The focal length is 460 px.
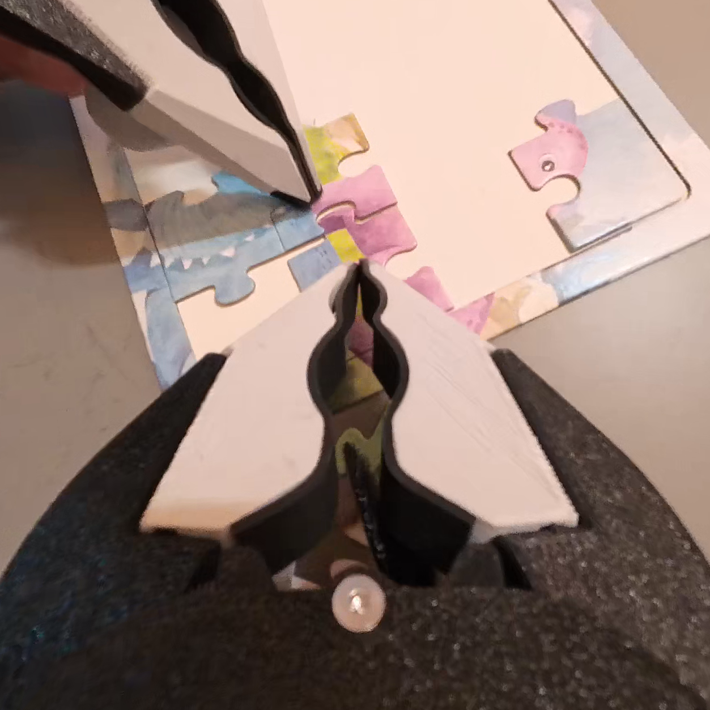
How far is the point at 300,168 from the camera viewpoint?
15.6cm

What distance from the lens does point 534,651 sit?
0.05 metres

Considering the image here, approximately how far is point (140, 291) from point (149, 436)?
119 mm

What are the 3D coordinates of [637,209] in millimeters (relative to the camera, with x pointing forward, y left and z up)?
(156, -101, 53)

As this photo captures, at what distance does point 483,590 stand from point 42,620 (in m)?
0.05

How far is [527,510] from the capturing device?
67 millimetres

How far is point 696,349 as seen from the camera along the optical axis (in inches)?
5.81

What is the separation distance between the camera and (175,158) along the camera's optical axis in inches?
7.31

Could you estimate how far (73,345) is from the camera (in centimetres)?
18.0

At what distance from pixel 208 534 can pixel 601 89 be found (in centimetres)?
19.8

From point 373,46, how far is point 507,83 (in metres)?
0.06

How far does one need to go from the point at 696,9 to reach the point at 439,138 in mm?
113

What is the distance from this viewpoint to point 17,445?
177 mm

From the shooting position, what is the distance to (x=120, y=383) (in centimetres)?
17.5

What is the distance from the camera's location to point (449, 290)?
162 millimetres

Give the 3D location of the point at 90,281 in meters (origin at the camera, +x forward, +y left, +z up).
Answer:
(0.183, 0.106, 0.031)

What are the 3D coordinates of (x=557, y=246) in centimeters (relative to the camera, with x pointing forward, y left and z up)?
(15.8, -7.2, 4.0)
